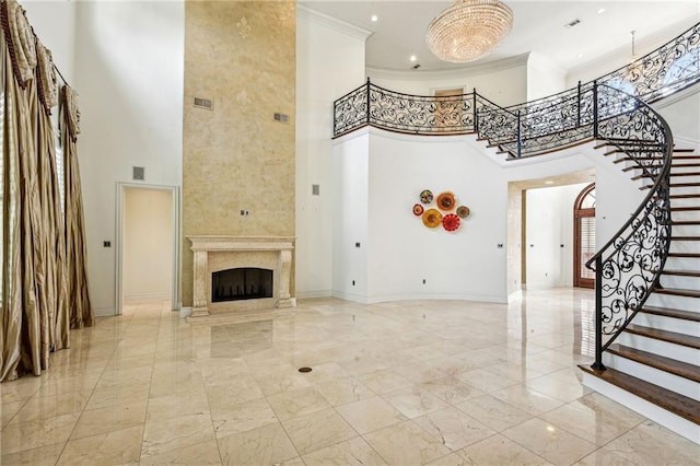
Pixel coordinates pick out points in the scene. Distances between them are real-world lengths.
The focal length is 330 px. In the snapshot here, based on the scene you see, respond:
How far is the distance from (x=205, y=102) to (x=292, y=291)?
3.99 metres

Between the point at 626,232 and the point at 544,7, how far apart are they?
5677 millimetres

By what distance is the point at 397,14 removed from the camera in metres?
8.11

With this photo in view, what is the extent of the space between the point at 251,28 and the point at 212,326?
5.69m

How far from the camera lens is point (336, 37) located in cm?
830

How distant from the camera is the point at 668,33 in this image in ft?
27.4

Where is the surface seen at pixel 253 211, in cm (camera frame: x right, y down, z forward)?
(-190, -42, 655)

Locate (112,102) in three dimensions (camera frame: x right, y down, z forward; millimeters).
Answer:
(-4361, -2396, 6129)

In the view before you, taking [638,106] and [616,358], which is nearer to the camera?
[616,358]

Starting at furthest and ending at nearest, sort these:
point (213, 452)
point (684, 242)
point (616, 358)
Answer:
point (684, 242) → point (616, 358) → point (213, 452)

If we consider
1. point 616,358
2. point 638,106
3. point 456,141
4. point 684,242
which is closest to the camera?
point 616,358

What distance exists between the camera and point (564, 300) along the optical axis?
26.3ft

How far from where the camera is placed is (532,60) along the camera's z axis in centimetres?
966

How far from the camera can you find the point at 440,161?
7879mm

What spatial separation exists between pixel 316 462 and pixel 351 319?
372cm

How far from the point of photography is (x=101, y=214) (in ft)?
19.8

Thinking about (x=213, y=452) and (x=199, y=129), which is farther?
(x=199, y=129)

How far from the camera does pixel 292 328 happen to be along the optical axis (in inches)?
207

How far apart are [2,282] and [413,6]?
8.79m

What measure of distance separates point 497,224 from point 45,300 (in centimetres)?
772

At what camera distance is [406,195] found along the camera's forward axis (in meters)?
7.75

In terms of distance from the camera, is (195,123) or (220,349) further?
(195,123)

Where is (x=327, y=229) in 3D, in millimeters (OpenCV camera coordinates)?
(-537, -92, 8008)
